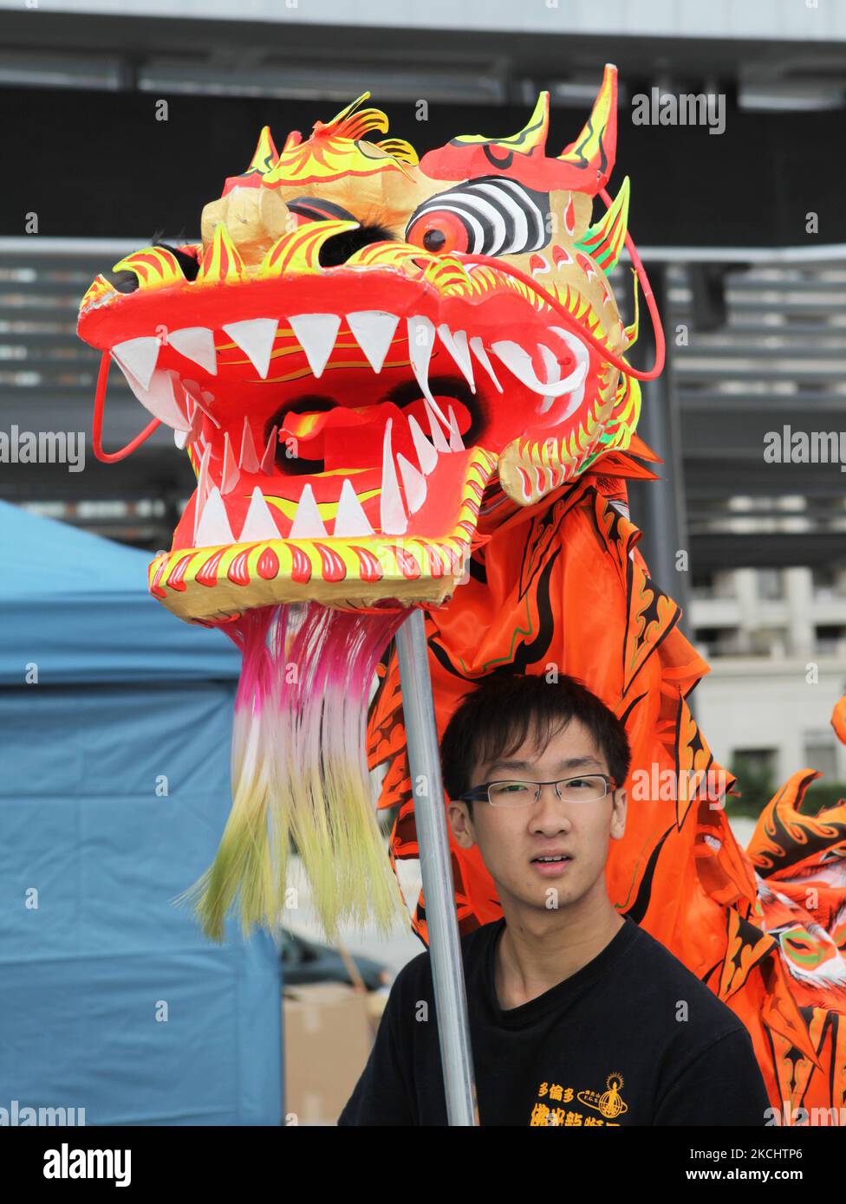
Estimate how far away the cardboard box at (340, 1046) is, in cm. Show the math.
Edges: (333, 984), (333, 1125)
Physical size ≈ 34.5 cm
Size in the image = 1125 − 984 = 141 px
Focal length ≈ 1350 px
Distance = focal length × physical size ÷ size in the image = 1350 × 34.5 ÷ 141 = 330.3 cm
